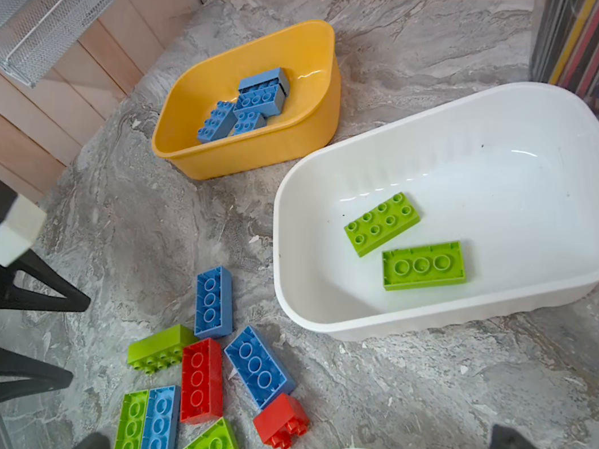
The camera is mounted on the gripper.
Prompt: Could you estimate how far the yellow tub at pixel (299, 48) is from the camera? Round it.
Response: 19 inches

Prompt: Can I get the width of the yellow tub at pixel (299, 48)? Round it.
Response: 10 inches

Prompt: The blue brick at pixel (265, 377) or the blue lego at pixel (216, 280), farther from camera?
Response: the blue lego

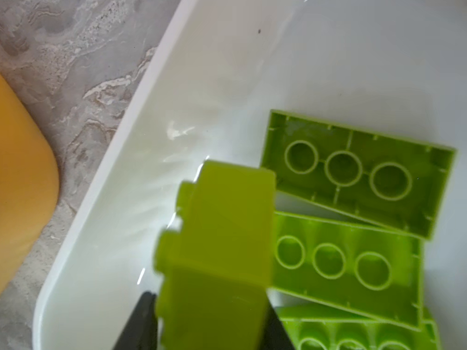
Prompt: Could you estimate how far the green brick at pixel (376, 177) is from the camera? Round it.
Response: 5 inches

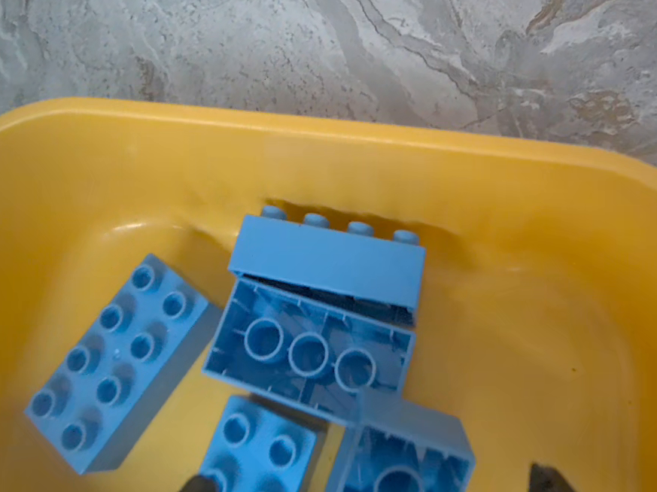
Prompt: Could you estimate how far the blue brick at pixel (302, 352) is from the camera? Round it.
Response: 7 inches

